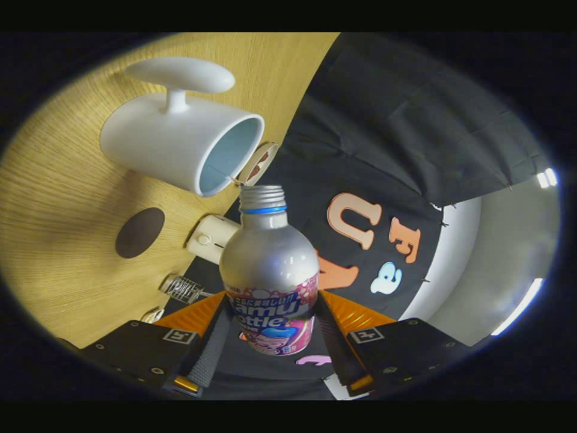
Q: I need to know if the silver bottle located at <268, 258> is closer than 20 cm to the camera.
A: yes
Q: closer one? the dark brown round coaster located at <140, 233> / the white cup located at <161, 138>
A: In this photo, of the dark brown round coaster located at <140, 233> and the white cup located at <161, 138>, the one closer to the camera is the white cup.
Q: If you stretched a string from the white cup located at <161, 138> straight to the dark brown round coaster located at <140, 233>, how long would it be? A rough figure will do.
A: The distance from the white cup located at <161, 138> to the dark brown round coaster located at <140, 233> is 21 cm.
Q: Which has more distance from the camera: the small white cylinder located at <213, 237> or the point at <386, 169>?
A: Between the point at <386, 169> and the small white cylinder located at <213, 237>, the object deeper in the scene is the point at <386, 169>.
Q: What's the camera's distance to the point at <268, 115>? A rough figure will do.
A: The distance between the lens and the point at <268, 115> is 42 cm.
